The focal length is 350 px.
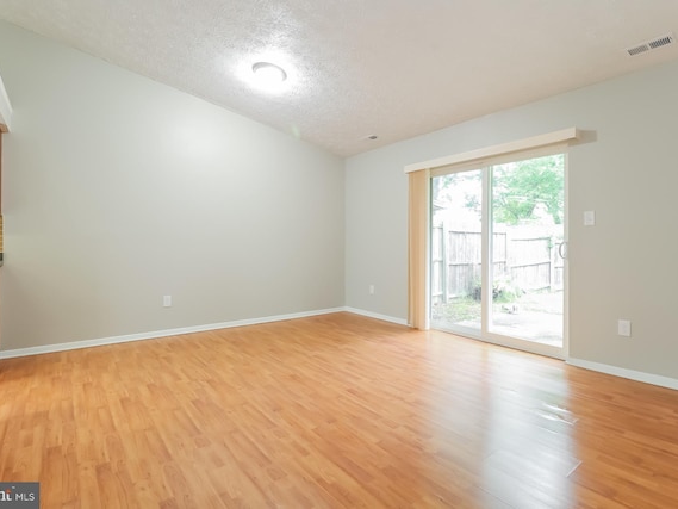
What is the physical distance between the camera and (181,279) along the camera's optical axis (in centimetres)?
431

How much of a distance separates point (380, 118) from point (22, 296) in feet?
13.9

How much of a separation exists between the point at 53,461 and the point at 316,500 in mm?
1342

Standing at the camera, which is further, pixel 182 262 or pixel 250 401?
pixel 182 262

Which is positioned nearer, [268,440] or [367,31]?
[268,440]

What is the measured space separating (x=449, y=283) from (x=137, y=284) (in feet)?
12.3

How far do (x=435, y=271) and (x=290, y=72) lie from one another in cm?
293

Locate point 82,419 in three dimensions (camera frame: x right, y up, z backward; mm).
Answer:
(-1604, -1031, -2187)

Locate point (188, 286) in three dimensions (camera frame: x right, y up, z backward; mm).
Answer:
(-1874, -403, -4365)

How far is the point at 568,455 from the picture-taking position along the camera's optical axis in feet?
5.86

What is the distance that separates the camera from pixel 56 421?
2.15 metres

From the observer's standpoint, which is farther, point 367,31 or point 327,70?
point 327,70

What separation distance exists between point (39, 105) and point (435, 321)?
5.00m

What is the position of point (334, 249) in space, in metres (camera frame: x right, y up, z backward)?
(-0.08, 0.08, -5.71)

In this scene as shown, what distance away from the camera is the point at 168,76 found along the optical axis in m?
3.99

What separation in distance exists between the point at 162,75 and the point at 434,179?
350 cm

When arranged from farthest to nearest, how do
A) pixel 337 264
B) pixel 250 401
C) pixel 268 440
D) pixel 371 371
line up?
pixel 337 264 > pixel 371 371 > pixel 250 401 > pixel 268 440

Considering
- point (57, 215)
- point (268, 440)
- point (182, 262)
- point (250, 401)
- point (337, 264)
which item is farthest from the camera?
point (337, 264)

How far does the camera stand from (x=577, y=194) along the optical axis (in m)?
3.17

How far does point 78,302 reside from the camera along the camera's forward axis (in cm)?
370

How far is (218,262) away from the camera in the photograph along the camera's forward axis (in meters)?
4.58

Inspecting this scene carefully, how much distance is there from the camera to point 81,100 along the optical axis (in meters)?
3.70

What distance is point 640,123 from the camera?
280 cm
